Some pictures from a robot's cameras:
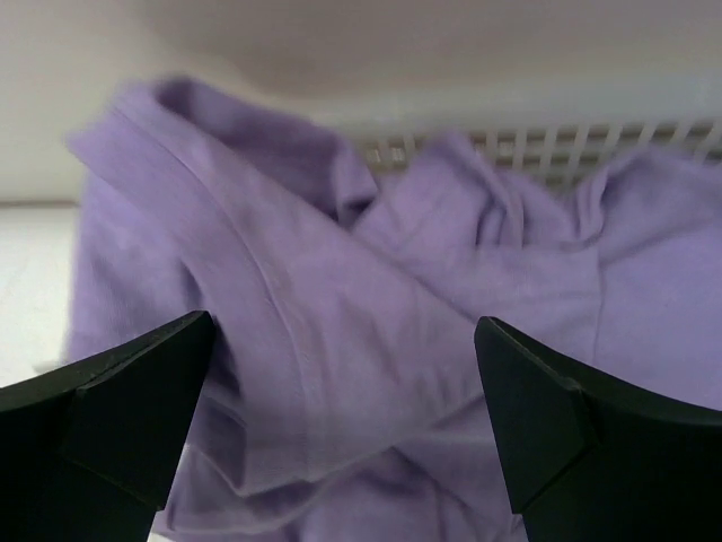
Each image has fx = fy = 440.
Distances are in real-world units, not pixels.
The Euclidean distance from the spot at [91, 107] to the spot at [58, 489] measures 19cm.
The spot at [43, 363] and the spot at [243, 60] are 29cm apart.
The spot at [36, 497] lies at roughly 7cm from the camera.
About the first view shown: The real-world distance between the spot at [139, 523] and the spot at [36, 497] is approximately 4cm.
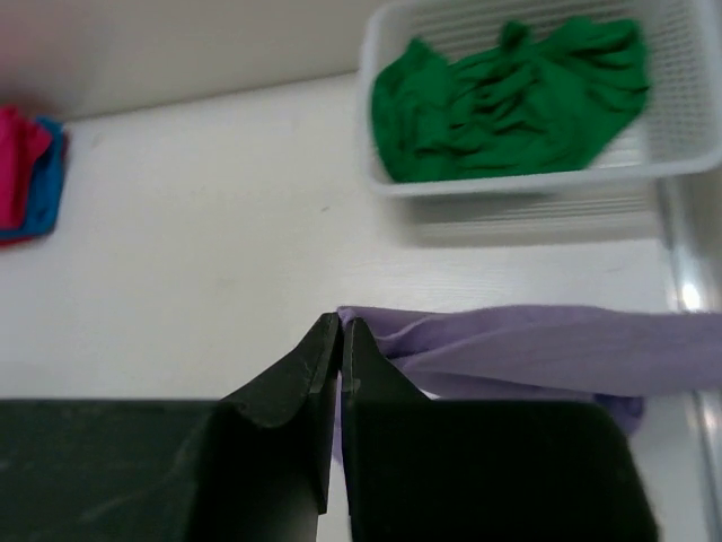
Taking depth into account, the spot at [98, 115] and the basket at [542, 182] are 78cm apart.
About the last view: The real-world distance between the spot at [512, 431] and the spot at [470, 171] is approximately 53cm.
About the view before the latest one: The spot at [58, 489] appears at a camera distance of 8cm.
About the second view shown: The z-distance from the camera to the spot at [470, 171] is 53cm.
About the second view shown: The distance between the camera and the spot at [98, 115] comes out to 79cm.
